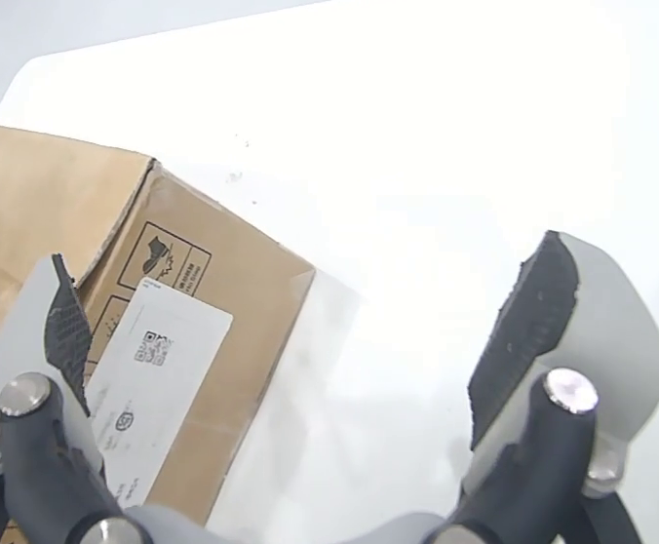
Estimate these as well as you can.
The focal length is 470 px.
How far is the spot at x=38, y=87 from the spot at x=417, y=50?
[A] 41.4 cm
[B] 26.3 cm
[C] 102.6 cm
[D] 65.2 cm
D
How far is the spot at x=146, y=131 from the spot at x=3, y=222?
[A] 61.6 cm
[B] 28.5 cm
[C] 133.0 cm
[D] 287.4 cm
B
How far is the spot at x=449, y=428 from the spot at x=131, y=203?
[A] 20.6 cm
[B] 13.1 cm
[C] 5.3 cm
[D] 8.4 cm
A
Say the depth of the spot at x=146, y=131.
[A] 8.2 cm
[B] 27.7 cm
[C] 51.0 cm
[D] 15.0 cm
C
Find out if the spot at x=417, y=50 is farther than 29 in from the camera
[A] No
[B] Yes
A
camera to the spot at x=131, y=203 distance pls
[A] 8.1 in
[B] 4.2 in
A
